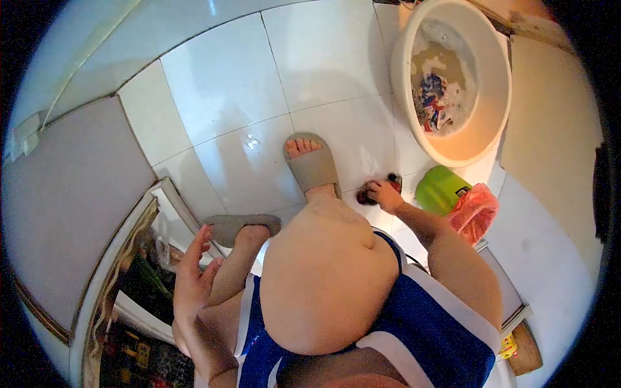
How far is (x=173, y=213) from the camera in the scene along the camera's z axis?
52.3 cm

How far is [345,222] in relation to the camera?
0.740ft

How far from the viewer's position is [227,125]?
0.502 meters

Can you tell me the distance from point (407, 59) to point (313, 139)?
12.61 inches

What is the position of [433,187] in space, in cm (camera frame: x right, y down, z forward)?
(47.2, -1.8, 62.3)

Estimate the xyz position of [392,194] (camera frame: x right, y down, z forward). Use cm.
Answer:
(26.6, 0.5, 57.2)

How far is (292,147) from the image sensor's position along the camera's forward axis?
0.524 m

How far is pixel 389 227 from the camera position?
81.8 centimetres

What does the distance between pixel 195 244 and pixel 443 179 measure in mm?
784

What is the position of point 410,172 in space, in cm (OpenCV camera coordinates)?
(38.2, -7.4, 65.4)

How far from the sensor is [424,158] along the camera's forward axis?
0.644m

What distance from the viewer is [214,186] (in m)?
0.595

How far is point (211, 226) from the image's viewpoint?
633 mm

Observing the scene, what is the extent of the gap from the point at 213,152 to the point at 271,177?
0.195 meters

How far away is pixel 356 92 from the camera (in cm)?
49.6
